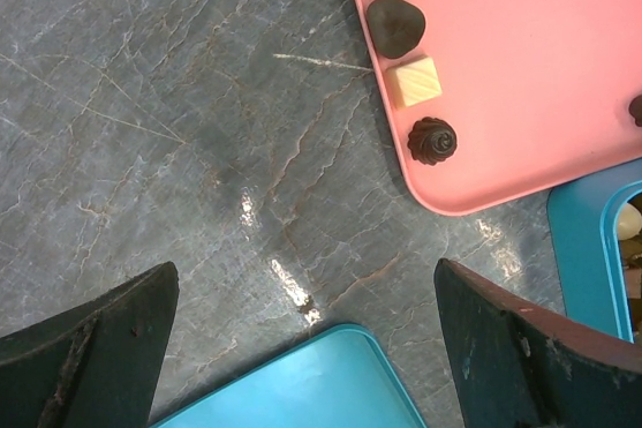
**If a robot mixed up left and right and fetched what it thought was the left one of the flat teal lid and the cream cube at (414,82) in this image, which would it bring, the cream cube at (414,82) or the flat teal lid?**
the cream cube

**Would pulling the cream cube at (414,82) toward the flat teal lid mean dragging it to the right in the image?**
no

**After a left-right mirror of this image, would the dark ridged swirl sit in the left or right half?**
left

